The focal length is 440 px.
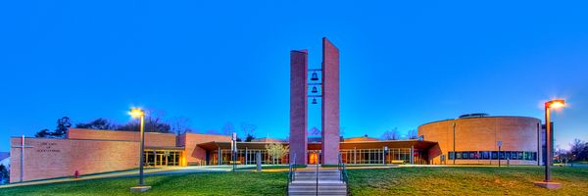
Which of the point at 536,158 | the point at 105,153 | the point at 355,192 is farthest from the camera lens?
the point at 536,158

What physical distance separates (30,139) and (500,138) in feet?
146

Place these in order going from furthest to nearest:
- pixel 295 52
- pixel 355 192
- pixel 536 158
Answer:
pixel 536 158 → pixel 295 52 → pixel 355 192

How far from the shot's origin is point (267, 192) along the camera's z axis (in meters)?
17.3

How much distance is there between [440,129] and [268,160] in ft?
70.9

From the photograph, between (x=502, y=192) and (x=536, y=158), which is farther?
(x=536, y=158)

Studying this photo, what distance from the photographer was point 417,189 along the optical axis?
1769 centimetres

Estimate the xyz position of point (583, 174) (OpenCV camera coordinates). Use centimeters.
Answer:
(1472, 391, 2216)

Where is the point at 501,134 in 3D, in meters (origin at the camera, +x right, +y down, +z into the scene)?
(22.15, 3.93, 46.59)

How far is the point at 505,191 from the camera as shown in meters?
17.4

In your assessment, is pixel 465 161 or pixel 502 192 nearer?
pixel 502 192

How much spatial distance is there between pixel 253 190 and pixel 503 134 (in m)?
37.5

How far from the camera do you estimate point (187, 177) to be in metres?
21.5

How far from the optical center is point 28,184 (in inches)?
1009

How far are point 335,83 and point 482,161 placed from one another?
22612 mm

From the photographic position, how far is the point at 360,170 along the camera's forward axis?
24328mm

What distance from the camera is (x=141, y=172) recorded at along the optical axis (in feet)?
62.7

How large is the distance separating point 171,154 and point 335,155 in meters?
26.0

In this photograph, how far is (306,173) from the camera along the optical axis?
20719mm

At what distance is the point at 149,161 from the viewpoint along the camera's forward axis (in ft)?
166

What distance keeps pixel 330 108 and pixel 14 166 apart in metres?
24.4

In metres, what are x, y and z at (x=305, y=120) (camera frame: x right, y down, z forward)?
(0.87, 1.70, 33.62)

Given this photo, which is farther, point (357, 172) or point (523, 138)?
point (523, 138)
